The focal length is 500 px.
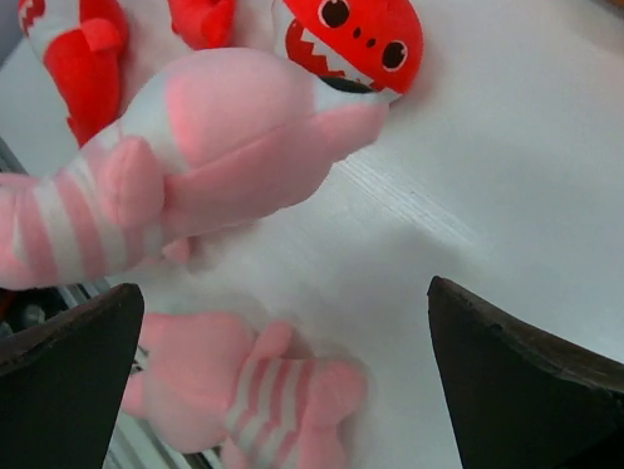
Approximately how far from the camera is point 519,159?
0.40m

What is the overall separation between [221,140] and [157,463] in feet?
1.24

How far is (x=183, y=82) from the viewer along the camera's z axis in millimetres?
195

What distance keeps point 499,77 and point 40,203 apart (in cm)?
36.4

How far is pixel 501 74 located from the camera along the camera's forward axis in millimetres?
414

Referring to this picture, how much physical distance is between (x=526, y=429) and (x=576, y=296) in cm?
31.6

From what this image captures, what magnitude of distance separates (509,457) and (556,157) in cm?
34.4

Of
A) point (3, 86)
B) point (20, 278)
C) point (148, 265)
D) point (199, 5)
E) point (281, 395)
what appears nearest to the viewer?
point (20, 278)

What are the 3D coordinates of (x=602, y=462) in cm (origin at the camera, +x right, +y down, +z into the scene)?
(3.8, 2.9, 6.5)

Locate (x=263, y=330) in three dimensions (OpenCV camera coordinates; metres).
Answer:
(-0.044, 0.085, 0.445)

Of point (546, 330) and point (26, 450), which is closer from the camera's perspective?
point (26, 450)

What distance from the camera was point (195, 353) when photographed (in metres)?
0.38

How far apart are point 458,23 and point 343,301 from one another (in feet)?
0.87

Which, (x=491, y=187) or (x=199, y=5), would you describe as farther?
(x=199, y=5)

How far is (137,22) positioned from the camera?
58.3cm

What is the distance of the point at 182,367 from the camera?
1.242ft

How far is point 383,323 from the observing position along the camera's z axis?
1.340 ft

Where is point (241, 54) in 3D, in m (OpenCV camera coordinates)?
(-0.029, -0.074, 0.204)

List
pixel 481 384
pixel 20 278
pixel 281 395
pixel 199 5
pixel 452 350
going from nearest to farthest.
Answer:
pixel 481 384
pixel 452 350
pixel 20 278
pixel 281 395
pixel 199 5

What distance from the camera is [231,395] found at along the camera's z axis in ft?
1.22

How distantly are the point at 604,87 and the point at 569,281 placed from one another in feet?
0.50

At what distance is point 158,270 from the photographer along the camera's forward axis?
0.50m

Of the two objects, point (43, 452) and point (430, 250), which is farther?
point (430, 250)
